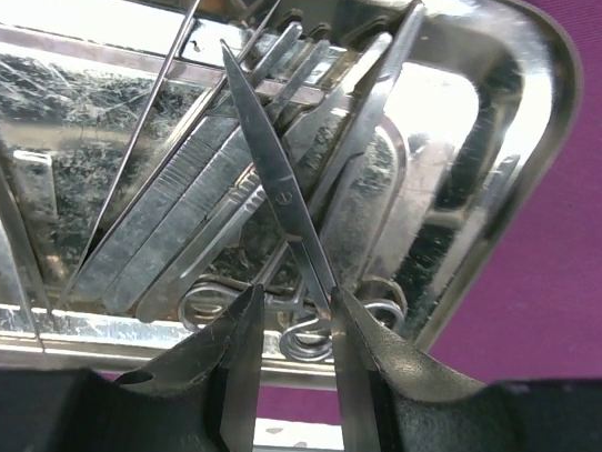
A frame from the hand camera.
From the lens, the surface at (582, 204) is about 15.6 centimeters away.
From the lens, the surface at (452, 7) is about 11.3 centimeters away.
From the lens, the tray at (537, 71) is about 12.3 centimeters away.
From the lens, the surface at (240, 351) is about 9.3 centimeters away.
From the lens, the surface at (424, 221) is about 15.6 centimeters away.
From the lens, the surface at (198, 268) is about 16.0 centimeters away.
